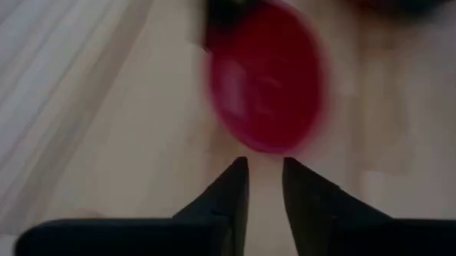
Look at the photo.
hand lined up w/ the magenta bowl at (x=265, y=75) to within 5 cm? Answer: yes
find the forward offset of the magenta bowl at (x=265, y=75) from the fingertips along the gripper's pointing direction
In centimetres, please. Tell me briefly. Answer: 8.2 cm in the pointing direction.
